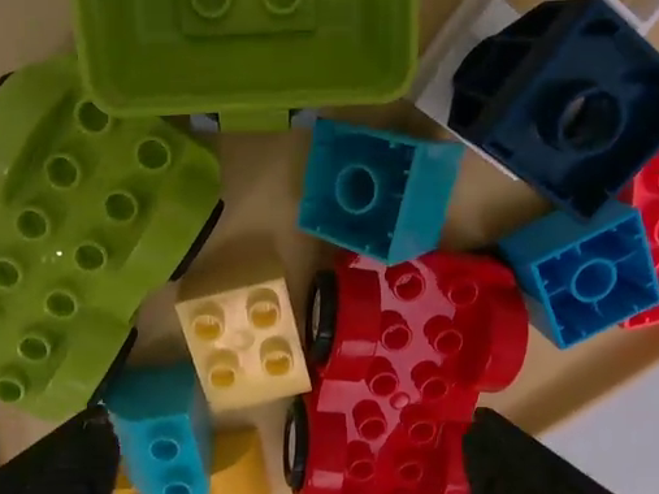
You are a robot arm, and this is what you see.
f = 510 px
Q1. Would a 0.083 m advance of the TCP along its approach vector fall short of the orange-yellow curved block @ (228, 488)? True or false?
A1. false

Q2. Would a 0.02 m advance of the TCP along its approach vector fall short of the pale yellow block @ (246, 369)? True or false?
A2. true

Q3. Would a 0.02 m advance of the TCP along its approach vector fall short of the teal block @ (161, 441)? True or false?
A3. true

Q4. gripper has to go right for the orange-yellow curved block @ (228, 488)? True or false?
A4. false

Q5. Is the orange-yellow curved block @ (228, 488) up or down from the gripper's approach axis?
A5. down

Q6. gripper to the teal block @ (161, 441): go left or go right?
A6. left

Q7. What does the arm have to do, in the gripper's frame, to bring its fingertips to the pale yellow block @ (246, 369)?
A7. left: 1.2 cm, down: 2.6 cm and forward: 5.1 cm

